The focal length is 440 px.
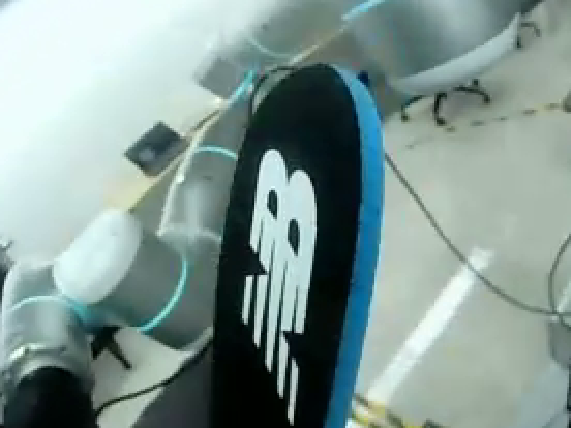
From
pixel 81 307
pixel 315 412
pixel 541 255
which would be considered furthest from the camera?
pixel 541 255

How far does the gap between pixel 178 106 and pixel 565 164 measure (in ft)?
8.144

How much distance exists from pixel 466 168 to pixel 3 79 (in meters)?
2.903

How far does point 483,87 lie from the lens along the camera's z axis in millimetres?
2879

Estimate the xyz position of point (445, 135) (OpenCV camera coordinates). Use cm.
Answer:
(98.0, -53.7, 260.4)

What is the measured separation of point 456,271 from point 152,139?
2.070 m

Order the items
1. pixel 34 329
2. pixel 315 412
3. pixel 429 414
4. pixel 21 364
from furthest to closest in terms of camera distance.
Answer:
pixel 429 414 → pixel 34 329 → pixel 21 364 → pixel 315 412

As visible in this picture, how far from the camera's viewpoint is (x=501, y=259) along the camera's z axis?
1626 mm

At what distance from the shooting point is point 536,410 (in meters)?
0.982

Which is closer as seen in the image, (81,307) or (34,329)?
(34,329)

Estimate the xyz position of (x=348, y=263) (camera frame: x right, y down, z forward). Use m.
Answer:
(0.014, 0.011, 0.095)

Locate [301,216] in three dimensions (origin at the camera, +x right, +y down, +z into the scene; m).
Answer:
(0.004, 0.001, 0.123)

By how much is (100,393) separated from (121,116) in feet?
6.238

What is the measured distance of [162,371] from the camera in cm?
238.2

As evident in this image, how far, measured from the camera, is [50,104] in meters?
2.586

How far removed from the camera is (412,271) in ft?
6.098

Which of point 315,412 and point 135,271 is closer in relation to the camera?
point 315,412

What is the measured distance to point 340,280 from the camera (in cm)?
9.7

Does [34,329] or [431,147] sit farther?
[431,147]

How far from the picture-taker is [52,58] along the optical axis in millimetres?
2565

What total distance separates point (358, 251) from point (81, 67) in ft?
10.266

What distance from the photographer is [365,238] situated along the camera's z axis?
0.094 meters

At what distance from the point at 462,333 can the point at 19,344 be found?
1469mm
